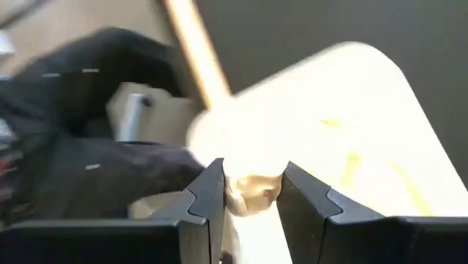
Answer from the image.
[request] How far is the white basket at (351, 132) located from point (449, 68)?
[reply] approx 0.110 m
[request] Which one is farther, camera-wise: point (196, 48) or point (414, 31)?
[reply] Point (196, 48).
[request] If you measured straight from point (414, 31) to point (220, 52) with a ruler, what would you get?
[reply] Around 0.195 m, point to point.
[request] What distance is point (220, 52) from the camera at?
[reply] Close to 0.278 m.
[request] Need to know if point (278, 210) is further from the camera than the white basket at (351, 132). (Y/N)
[reply] N
[request] what depth is point (252, 188) at
[reply] Roughly 0.093 m.
[request] What's the camera depth reading for point (360, 43)?
[reply] Estimated at 0.237 m.
[request] Depth reading at point (449, 68)?
[reply] Roughly 0.216 m.
